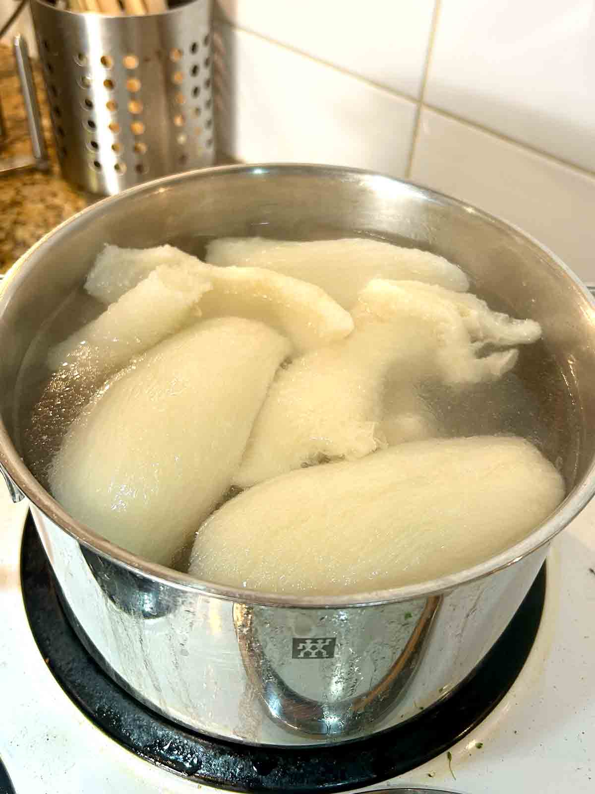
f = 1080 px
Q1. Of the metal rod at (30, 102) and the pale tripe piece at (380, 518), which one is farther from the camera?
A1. My answer is the metal rod.

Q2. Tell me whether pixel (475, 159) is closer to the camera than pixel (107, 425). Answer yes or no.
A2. no

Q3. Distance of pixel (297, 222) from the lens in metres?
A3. Depth: 0.548 m.

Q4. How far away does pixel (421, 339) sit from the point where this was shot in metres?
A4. It's about 0.505 m away.

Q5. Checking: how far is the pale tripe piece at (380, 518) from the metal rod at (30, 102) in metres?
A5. Estimated: 0.365 m.

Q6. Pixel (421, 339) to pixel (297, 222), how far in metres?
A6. About 0.095 m, straight-line.

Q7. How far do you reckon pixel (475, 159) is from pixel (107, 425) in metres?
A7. Looks like 0.244 m.

